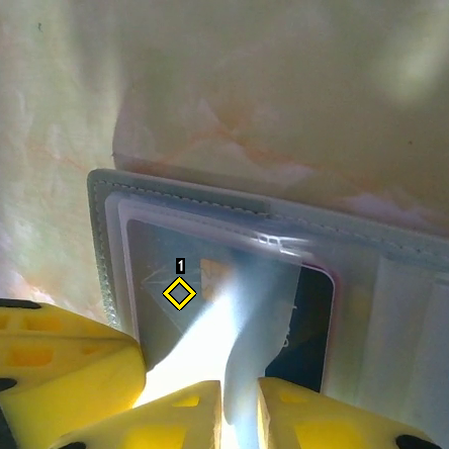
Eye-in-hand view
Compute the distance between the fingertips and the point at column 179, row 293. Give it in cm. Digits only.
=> 3
